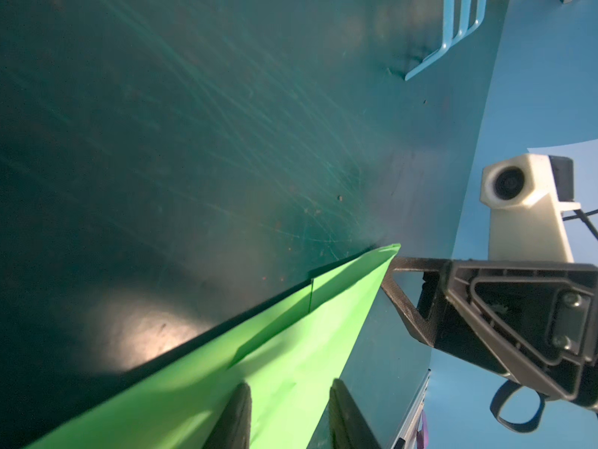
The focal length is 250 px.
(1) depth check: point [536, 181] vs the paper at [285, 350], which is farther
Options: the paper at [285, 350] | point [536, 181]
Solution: point [536, 181]
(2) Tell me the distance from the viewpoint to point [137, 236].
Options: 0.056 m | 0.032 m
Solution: 0.056 m
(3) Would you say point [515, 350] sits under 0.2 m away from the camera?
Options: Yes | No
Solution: Yes
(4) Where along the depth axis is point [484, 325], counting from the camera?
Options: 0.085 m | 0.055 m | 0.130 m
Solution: 0.130 m
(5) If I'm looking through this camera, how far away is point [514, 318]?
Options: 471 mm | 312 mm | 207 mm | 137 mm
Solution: 137 mm
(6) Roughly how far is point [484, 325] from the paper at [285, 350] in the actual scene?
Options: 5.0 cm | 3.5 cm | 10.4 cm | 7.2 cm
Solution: 10.4 cm
